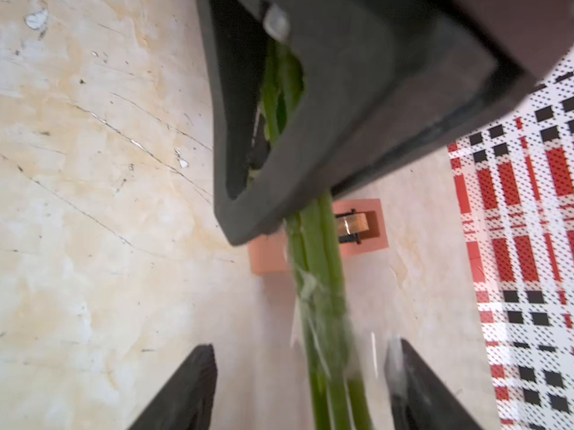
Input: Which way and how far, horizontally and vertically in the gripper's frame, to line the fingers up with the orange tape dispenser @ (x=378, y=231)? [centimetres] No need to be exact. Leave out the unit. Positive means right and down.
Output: [7, 6]
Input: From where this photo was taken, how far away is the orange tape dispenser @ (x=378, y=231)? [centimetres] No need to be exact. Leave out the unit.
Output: 28
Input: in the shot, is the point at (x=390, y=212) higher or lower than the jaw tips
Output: higher
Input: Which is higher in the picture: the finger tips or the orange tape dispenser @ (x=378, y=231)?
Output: the orange tape dispenser @ (x=378, y=231)
